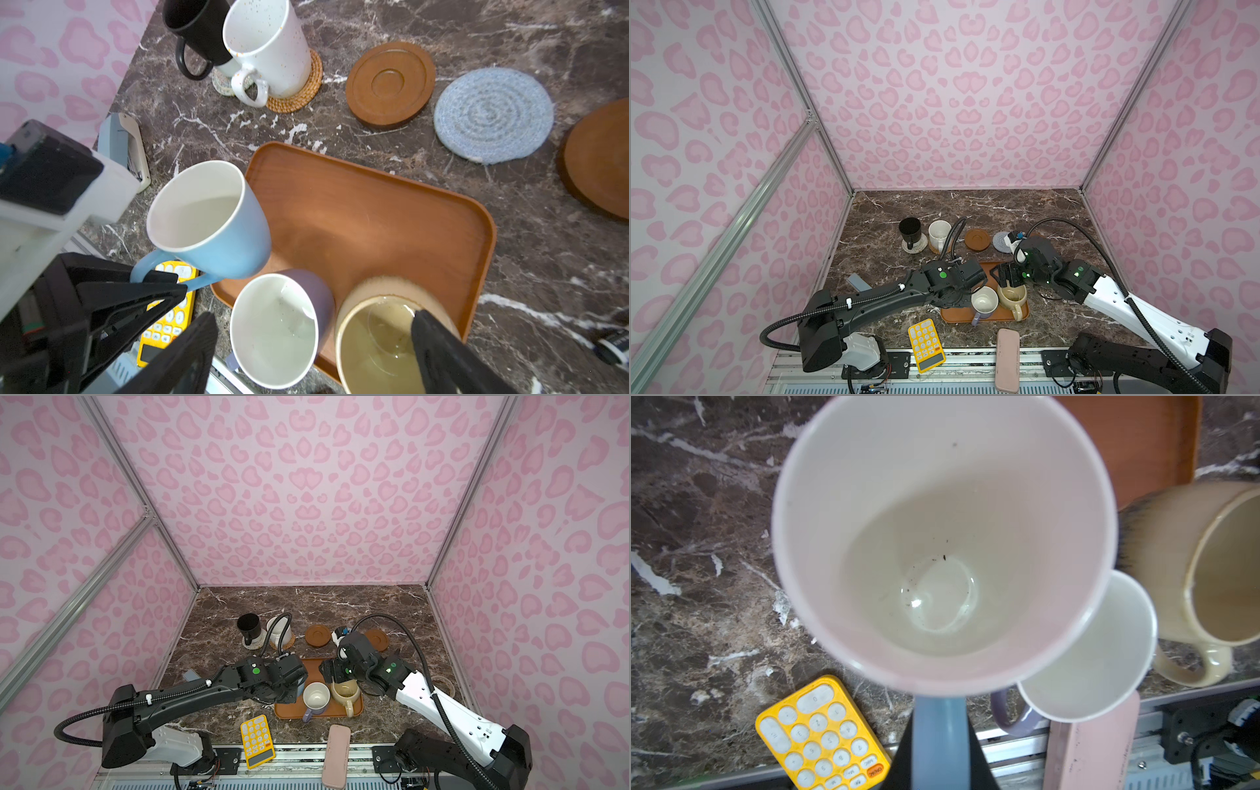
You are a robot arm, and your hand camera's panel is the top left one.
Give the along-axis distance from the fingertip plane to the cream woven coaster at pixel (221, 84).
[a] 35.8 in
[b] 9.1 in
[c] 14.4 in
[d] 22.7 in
c

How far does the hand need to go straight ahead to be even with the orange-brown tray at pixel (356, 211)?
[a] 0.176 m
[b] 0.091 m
a

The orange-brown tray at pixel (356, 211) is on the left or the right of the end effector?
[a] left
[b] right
b

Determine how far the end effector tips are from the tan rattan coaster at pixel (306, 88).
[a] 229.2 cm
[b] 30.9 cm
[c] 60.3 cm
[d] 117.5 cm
b

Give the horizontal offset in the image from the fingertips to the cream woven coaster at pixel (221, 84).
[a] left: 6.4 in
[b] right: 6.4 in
a

